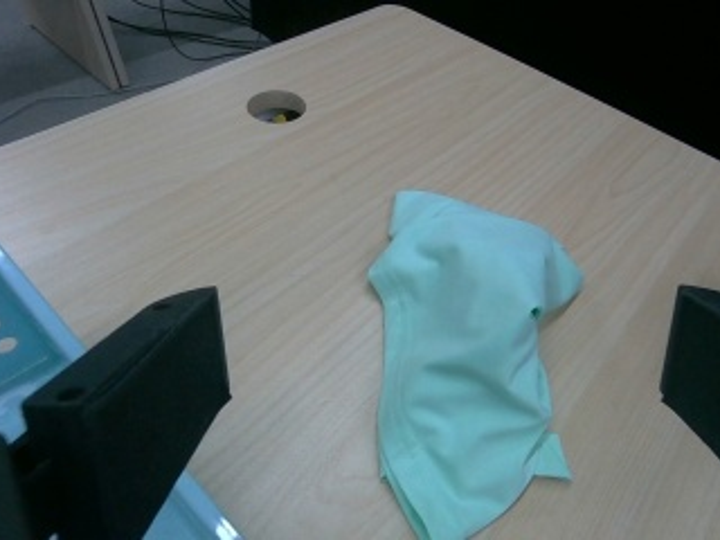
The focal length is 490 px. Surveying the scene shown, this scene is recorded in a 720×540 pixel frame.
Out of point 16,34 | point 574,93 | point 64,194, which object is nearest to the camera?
point 64,194

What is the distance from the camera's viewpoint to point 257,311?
290 millimetres

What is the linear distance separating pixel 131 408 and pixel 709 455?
0.294 m

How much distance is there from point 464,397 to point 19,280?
0.624 ft

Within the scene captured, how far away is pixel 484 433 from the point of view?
0.735 ft

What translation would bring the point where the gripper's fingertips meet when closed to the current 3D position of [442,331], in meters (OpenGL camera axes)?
(0.021, -0.025, -0.132)

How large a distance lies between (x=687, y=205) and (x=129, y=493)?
1.428ft

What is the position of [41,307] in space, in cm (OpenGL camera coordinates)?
(-11.6, -1.4, -18.9)

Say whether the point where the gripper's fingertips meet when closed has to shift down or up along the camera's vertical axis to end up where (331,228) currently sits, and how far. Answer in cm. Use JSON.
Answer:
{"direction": "up", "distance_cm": 3.5}

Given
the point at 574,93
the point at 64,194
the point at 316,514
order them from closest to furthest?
1. the point at 316,514
2. the point at 64,194
3. the point at 574,93

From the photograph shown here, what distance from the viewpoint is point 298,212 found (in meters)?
0.343

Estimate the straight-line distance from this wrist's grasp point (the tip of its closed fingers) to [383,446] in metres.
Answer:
0.146

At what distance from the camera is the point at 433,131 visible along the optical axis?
16.29 inches

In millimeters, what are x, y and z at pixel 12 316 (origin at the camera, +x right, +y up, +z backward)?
(-159, -21, -237)

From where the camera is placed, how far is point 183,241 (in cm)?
32.0

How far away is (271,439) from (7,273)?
131 millimetres

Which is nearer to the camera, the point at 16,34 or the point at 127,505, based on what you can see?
the point at 127,505

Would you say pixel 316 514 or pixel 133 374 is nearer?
pixel 133 374

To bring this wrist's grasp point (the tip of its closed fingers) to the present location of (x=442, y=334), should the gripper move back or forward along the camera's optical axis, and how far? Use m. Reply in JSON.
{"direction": "forward", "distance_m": 0.131}

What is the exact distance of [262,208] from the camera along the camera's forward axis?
1.129ft

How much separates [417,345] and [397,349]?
2.2cm

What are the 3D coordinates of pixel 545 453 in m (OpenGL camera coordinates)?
(0.094, -0.093, -0.238)

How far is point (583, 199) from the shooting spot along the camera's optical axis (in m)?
0.371

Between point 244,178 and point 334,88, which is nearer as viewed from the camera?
point 244,178

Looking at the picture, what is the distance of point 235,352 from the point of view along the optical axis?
0.273 metres

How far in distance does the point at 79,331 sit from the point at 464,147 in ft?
0.995

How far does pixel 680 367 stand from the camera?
0.275ft
